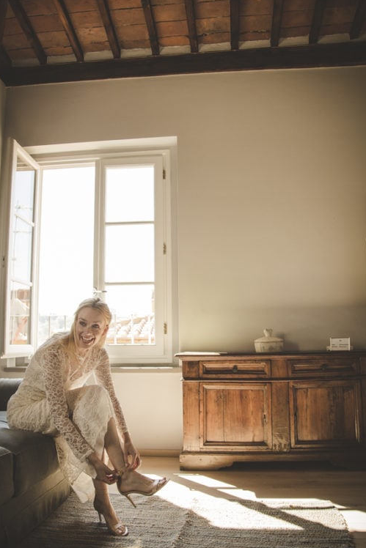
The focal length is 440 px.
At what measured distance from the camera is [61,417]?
1880 millimetres

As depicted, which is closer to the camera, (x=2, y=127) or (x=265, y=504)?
(x=265, y=504)

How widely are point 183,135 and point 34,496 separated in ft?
9.32

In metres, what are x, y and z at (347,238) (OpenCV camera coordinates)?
(1.29, -0.28, 3.46)

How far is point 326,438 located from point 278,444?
32cm

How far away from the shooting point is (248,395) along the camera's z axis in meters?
2.94

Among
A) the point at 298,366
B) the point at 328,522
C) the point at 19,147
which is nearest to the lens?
the point at 328,522

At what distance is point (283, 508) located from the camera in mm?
2204

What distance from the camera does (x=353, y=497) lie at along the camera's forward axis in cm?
235

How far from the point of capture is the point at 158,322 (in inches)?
142

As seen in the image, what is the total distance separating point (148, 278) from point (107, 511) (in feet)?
6.64

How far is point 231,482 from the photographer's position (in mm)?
2680

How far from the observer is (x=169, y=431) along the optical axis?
3.37 metres

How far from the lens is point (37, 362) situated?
211cm

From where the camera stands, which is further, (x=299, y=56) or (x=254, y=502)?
(x=299, y=56)

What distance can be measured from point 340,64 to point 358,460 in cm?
302

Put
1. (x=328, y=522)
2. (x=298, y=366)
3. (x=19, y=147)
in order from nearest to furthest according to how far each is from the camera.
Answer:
(x=328, y=522)
(x=298, y=366)
(x=19, y=147)

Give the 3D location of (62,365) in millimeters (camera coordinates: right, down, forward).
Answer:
(-553, 423, 2019)

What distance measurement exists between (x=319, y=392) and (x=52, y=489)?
1.76m

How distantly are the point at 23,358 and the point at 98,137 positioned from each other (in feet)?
6.51

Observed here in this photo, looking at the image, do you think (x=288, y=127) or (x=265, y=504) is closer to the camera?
(x=265, y=504)

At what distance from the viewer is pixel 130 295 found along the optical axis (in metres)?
3.68

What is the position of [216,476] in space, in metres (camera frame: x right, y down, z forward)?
(0.22, 1.30, 2.80)
